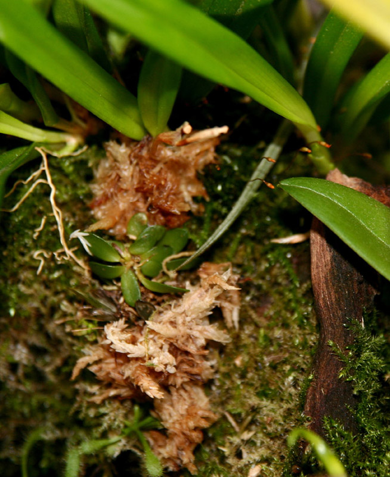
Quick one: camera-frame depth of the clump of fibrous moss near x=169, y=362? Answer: Roughly 0.153 meters
